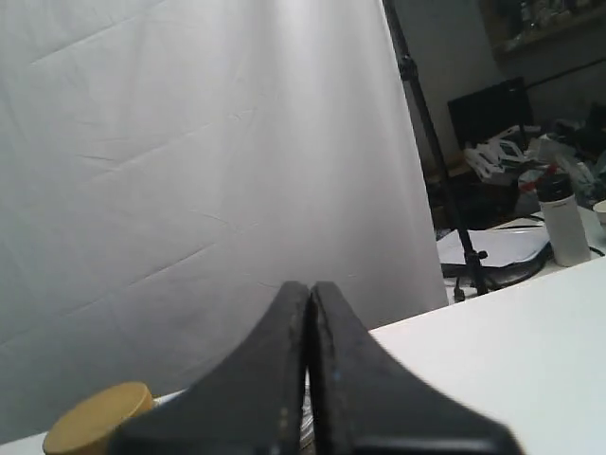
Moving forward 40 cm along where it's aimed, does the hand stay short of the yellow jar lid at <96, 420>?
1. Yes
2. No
2.

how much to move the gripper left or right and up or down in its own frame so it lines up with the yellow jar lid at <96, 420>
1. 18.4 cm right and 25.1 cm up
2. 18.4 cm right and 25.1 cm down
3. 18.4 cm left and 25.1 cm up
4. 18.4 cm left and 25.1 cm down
4.

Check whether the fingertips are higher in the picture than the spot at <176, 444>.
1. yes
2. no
1.

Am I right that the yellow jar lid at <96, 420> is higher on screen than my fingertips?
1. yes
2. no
2.

